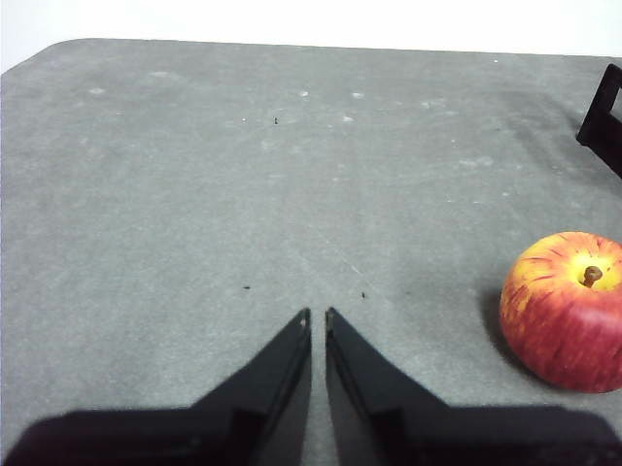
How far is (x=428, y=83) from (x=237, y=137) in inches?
11.08

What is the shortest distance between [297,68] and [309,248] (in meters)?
0.377

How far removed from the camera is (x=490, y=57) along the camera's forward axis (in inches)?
26.34

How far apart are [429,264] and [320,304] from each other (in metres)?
0.083

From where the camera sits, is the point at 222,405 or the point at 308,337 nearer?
the point at 222,405

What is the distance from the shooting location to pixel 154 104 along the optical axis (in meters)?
0.487

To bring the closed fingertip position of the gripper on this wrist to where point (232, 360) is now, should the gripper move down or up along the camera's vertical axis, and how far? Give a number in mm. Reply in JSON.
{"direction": "down", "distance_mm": 38}

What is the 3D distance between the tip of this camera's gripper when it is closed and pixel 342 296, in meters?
0.151

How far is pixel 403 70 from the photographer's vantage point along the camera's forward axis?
2.004 feet

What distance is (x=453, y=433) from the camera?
53 mm

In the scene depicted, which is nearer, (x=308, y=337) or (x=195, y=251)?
(x=308, y=337)

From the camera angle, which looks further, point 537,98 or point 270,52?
point 270,52

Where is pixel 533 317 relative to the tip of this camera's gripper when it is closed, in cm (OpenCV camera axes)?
(9.9, 1.0, 8.5)

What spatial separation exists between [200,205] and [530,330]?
0.796 ft

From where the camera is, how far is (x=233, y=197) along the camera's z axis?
353 millimetres

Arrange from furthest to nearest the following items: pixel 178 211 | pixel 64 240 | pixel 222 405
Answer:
pixel 178 211 → pixel 64 240 → pixel 222 405

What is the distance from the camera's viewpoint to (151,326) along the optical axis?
249 mm

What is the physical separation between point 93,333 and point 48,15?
24.21 inches

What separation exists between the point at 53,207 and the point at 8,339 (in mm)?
125

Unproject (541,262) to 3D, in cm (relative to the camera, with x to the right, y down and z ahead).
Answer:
(10.7, 1.4, 21.3)

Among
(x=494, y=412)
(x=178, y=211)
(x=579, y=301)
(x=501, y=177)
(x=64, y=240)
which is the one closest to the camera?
(x=494, y=412)

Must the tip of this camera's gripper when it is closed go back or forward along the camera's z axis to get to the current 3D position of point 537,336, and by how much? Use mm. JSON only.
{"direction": "forward", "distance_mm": 84}

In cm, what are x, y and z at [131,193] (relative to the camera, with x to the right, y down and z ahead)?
(-14.8, -3.2, 35.1)

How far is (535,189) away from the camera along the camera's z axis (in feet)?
1.241

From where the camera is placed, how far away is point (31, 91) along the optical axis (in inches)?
19.73

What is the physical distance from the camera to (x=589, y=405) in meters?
0.223

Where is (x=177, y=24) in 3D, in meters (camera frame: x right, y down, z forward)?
(-0.210, -0.312, 0.662)
